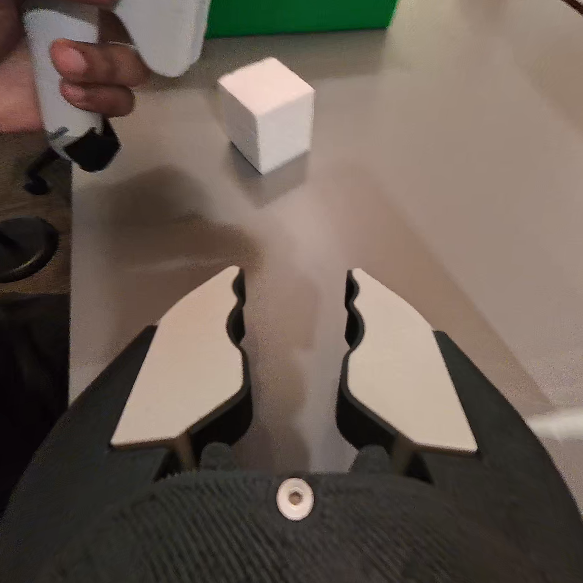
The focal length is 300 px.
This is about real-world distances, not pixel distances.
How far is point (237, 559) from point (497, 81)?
41.5cm

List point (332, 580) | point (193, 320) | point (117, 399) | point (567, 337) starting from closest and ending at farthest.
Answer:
point (332, 580), point (117, 399), point (193, 320), point (567, 337)

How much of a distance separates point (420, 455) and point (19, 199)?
150.9cm

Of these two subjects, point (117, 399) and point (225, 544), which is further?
point (117, 399)

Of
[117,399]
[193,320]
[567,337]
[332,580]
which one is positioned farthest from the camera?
[567,337]

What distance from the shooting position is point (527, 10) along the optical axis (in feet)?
1.19

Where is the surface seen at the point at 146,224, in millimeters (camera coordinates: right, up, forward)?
(-102, 48, 217)

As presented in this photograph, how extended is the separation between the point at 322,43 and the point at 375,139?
15.2cm

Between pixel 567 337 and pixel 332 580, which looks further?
pixel 567 337

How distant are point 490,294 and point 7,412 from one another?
1.067 ft

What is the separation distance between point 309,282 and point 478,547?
0.529ft

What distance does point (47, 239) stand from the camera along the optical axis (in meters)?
1.01

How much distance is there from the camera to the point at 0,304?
281 millimetres

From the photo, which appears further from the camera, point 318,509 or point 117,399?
point 117,399

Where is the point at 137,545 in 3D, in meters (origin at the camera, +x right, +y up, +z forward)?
(-0.022, -0.037, 0.046)

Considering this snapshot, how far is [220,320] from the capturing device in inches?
3.80

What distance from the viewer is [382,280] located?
0.20 metres

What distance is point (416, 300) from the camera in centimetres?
19.5

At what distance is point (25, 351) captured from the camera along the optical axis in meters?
0.24

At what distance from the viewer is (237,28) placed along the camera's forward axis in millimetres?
314

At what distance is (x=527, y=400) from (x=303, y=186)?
200mm

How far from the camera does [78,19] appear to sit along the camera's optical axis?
14.4 centimetres

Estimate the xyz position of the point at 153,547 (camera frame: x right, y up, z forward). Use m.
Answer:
(-0.020, -0.037, 0.046)
